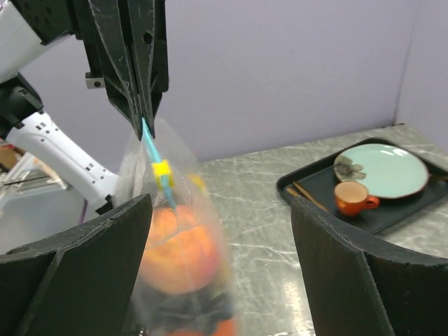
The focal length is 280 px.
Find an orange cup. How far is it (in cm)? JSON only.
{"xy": [352, 196], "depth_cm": 55.2}
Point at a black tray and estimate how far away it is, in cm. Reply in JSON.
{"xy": [318, 178], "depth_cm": 69.3}
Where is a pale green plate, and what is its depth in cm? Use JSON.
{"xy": [390, 171], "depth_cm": 64.7}
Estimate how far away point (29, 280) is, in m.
0.061
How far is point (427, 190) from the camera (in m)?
0.598
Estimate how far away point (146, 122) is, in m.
0.219
